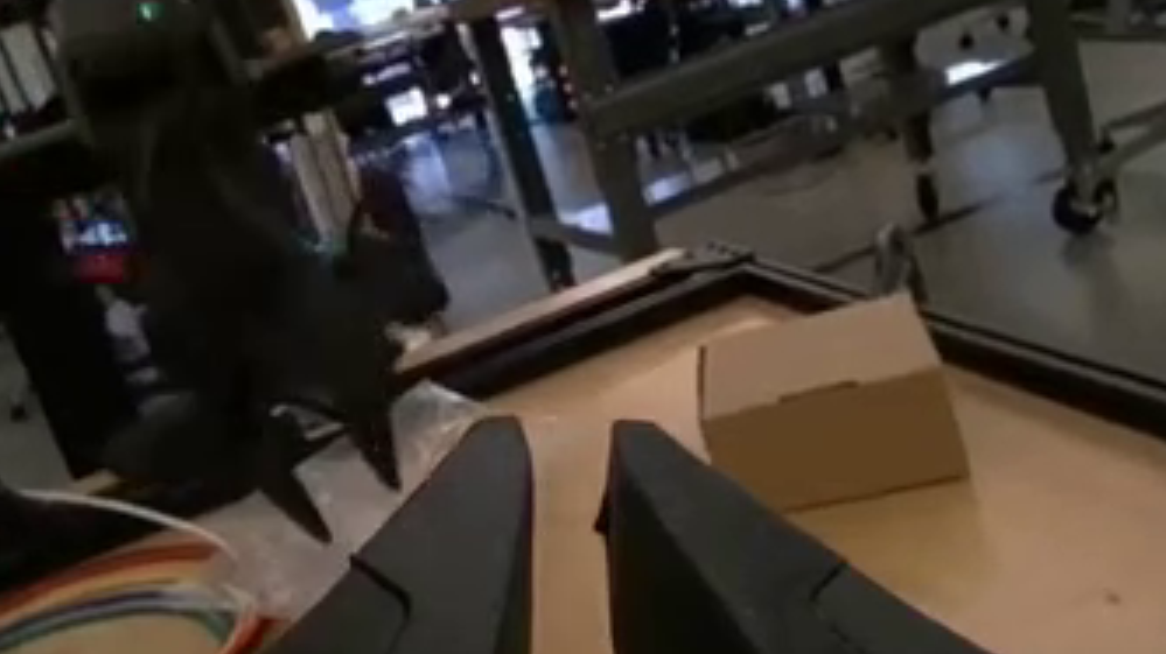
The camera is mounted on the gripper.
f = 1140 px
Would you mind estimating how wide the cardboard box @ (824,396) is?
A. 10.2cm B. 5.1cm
A. 10.2cm
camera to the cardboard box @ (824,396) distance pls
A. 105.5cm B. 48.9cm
B. 48.9cm
